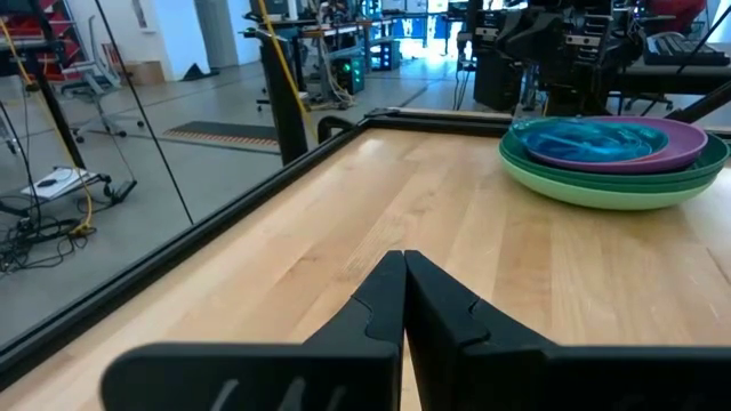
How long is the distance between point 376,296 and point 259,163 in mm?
3018

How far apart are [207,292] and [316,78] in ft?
14.746

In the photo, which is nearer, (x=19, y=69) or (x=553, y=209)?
(x=553, y=209)

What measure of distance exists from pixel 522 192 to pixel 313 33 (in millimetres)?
3796

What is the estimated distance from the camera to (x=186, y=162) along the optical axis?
3050 millimetres

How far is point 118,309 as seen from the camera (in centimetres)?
32.3

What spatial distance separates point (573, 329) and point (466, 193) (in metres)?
0.237

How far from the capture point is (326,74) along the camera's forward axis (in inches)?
167.69

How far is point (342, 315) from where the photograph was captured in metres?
0.067

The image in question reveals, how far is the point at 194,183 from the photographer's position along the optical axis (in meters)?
2.668

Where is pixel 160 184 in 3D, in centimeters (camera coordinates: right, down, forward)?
(-155.5, -18.6, 274.6)

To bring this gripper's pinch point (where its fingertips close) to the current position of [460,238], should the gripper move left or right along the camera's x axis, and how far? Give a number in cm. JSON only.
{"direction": "right", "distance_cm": 8.9}

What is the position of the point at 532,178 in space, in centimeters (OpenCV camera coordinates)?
(19.7, -3.7, 44.1)

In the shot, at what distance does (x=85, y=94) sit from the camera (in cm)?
360.6

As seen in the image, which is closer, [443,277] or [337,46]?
[443,277]

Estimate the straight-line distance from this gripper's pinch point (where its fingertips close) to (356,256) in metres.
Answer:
0.269

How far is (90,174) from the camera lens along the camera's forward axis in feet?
8.369

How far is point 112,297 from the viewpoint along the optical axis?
32.1 centimetres

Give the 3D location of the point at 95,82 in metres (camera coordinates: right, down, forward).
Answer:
(-2.683, -1.243, 3.590)

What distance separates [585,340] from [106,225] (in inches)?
105.09

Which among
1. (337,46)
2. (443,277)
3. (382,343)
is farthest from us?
(337,46)

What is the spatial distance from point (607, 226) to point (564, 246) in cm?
6.8

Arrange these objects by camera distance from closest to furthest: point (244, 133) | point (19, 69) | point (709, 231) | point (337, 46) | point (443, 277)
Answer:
point (443, 277) < point (709, 231) < point (19, 69) < point (244, 133) < point (337, 46)

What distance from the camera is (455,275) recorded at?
1.120 ft

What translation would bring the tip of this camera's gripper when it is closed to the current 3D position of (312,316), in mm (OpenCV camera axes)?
(-56, 70, 195)

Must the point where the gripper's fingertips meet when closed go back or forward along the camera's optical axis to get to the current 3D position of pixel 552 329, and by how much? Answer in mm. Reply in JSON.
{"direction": "forward", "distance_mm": 171}

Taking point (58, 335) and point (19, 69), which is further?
point (19, 69)
